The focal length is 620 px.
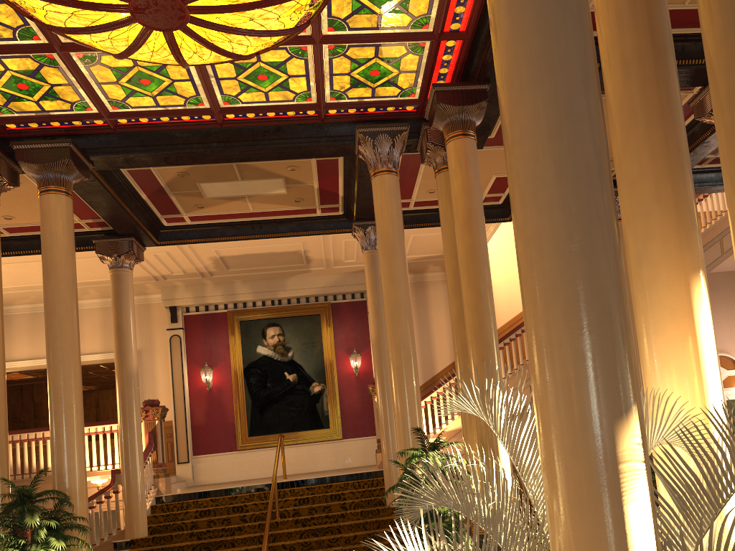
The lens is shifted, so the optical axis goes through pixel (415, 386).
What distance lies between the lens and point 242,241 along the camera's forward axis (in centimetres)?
1232

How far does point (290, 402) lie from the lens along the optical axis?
1535cm

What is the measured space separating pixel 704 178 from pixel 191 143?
861 cm

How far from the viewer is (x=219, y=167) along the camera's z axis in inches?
353

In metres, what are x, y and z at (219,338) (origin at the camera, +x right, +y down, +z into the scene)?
(-4.86, -1.19, 15.33)

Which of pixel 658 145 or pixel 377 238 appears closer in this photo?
pixel 658 145

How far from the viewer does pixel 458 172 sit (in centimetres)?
705

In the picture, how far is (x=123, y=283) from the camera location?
10.4 m

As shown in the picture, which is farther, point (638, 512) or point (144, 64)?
point (144, 64)

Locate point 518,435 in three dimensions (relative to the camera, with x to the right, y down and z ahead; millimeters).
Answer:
(411, 194, 2496)

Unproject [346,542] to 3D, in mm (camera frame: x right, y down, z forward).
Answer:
(-1067, 2434, 9770)

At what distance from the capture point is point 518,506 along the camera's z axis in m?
2.45

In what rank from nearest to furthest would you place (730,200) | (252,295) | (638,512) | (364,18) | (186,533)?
(638,512)
(730,200)
(364,18)
(186,533)
(252,295)

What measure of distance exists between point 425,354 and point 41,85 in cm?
1065

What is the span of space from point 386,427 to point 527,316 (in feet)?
28.4

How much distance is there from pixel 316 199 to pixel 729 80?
29.3ft

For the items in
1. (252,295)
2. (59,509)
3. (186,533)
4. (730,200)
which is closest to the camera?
(730,200)

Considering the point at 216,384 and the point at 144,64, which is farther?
the point at 216,384

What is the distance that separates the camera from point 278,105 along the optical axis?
752cm

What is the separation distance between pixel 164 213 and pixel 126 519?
5.04 m

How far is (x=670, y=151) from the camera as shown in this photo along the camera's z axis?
2.97m

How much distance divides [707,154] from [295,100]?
638 cm

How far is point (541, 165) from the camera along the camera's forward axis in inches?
80.1
